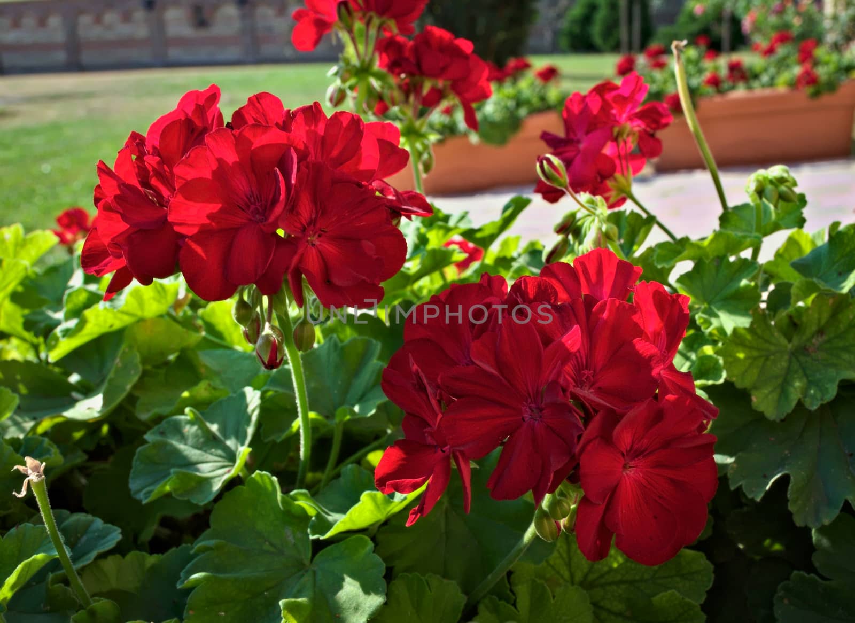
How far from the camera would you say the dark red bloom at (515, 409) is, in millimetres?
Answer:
Around 365 mm
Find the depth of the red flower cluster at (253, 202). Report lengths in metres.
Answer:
Around 0.388 m
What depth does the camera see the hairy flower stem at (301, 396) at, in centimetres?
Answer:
Around 44.4 cm
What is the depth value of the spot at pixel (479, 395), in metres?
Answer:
Around 0.365 m
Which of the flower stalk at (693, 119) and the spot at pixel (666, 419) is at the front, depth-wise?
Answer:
The spot at pixel (666, 419)
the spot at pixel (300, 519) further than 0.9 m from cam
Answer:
No
